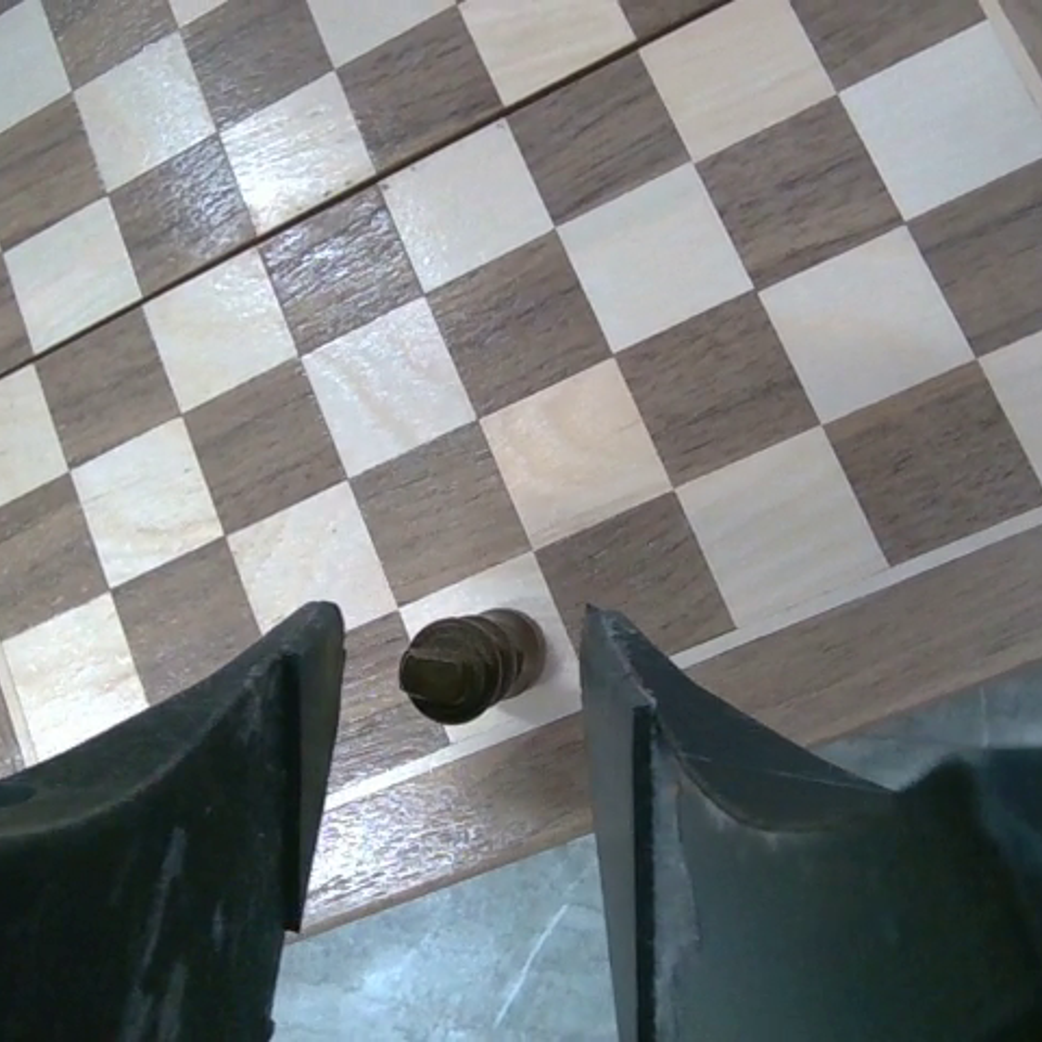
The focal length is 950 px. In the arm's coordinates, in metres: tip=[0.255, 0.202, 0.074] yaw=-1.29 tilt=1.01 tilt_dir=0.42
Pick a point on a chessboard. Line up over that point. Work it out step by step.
Chessboard: at (795, 357)
Where the gripper would land: (473, 635)
Offset right in the picture ≈ 0.056 m
Offset up in the picture ≈ 0.054 m
Picture right, in the arm's axes = (cos(yaw), sin(yaw)) = (cos(-1.29), sin(-1.29)) = (0.277, -0.961)
Picture up, in the arm's axes = (-sin(yaw), cos(yaw)) = (0.961, 0.277)
Move = offset right × picture right + offset up × picture up = 0.056 × (0.277, -0.961) + 0.054 × (0.961, 0.277) = (0.067, -0.039) m
Goal = tip + move = (0.255, 0.202) + (0.067, -0.039) = (0.322, 0.163) m
Length of the move = √(0.067² + (-0.039)²) = 0.078 m
Lined up to begin with (within 0.02 m)? 0.078 ≥ 0.02, so no
